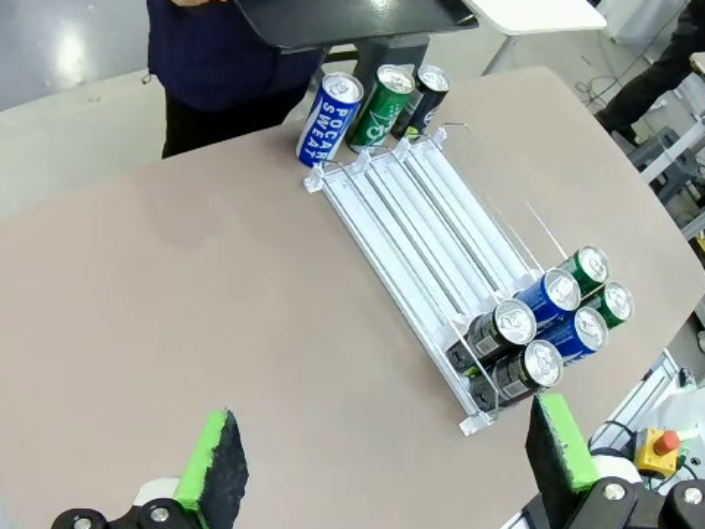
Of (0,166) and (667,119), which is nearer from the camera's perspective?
(0,166)

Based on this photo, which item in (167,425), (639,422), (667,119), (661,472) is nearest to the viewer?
(167,425)

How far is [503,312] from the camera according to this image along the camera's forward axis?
0.54 metres

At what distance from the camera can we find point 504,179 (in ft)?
2.70

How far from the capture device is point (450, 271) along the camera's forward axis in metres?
0.69

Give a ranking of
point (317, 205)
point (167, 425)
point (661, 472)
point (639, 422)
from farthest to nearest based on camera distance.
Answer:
point (639, 422) → point (661, 472) → point (317, 205) → point (167, 425)

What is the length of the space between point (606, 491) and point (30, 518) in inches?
20.23

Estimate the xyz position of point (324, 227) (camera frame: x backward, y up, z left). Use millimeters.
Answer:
(-664, 46, 35)

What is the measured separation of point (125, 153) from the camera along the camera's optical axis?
5.291 ft

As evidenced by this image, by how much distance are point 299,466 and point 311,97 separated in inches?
67.00

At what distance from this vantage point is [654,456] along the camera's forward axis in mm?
772

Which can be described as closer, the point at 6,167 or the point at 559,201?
the point at 559,201

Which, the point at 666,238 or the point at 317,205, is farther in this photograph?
the point at 666,238

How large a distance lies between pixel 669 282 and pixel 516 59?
2086 millimetres

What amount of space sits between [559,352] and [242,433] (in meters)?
0.36

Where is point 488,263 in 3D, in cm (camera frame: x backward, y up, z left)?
(-72.2, 0.2, -18.9)

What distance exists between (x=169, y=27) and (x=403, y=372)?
63.2 centimetres

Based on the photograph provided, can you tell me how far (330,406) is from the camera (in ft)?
1.84

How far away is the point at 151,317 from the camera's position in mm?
538

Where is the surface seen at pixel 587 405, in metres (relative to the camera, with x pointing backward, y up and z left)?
(-0.678, -0.196, -0.329)

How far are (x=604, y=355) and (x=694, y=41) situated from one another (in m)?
1.85

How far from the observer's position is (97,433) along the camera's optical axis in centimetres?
46.5

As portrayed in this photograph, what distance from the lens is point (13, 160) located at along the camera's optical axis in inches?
56.96
